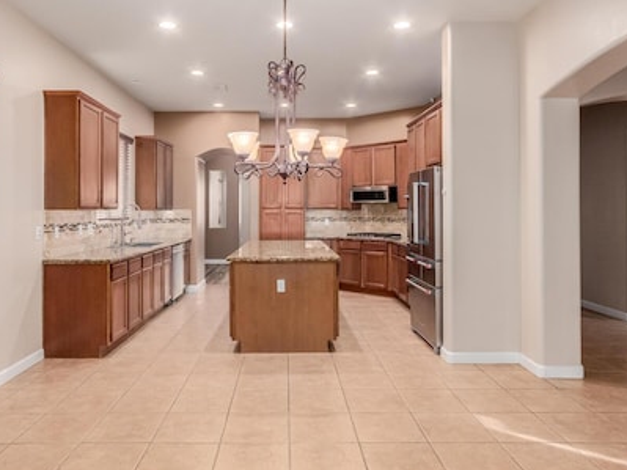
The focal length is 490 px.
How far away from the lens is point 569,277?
4096mm

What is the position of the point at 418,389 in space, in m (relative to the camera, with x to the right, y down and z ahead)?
(0.78, 1.15, 3.79)

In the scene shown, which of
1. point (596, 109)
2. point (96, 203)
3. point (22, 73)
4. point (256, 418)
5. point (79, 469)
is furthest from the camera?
point (596, 109)

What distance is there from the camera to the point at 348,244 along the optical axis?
8155mm

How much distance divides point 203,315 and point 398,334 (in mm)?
2476

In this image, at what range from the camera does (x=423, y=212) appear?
16.0 ft

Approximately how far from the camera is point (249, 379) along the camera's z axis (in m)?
3.93

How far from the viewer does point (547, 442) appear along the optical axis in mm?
2973

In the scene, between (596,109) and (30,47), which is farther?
(596,109)

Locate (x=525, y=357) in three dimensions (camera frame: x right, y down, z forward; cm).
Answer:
(180, 104, 436)

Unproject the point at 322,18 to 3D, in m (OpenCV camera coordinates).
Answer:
(0.07, -1.87, 4.08)

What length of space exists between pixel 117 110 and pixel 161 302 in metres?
2.55

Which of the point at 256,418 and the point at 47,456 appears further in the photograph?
the point at 256,418

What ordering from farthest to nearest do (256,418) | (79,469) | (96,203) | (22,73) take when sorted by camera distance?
(96,203)
(22,73)
(256,418)
(79,469)

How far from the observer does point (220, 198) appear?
1197 cm

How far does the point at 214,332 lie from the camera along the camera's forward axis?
5399 mm

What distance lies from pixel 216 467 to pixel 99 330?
2329 mm

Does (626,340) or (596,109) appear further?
(596,109)

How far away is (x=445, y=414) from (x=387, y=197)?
4.80 metres

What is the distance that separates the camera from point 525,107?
4.20m

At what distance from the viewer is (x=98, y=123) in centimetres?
470

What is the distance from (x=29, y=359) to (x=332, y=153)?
315 centimetres

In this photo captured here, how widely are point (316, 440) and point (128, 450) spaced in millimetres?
1070
